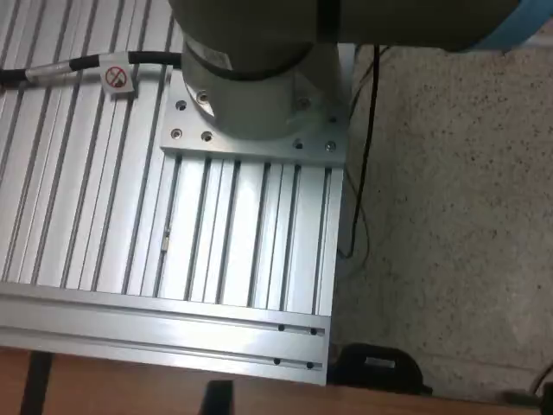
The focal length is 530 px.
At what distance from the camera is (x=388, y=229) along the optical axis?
1.283 metres

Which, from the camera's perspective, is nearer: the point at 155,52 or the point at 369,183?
the point at 155,52

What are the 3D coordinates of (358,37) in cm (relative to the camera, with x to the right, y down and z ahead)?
(4.9, -10.2, 31.6)

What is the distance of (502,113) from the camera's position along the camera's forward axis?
1337mm

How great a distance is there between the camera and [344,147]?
0.500 m

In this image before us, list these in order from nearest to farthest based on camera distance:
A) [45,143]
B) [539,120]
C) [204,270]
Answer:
[204,270], [45,143], [539,120]

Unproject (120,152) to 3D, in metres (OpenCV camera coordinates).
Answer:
(-0.157, -0.057, 0.535)

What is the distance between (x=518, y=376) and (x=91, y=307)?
3.354ft

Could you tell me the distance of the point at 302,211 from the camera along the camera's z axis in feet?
1.659

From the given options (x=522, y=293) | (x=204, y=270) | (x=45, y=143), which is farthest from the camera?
(x=522, y=293)

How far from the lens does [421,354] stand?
3.953 ft

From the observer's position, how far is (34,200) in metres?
0.531

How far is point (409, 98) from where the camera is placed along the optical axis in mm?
1368

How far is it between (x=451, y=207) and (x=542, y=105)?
35.6 centimetres

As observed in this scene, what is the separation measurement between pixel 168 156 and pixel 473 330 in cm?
94.1

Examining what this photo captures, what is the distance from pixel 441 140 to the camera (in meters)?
1.331

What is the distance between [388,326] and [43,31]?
0.946m

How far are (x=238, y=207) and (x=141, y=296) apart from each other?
12.3 centimetres

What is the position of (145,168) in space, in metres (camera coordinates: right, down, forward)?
(-0.130, -0.041, 0.528)

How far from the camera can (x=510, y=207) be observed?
127.6cm

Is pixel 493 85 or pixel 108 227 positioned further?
pixel 493 85

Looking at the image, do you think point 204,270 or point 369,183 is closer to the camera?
point 204,270

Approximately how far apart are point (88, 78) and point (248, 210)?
224 millimetres
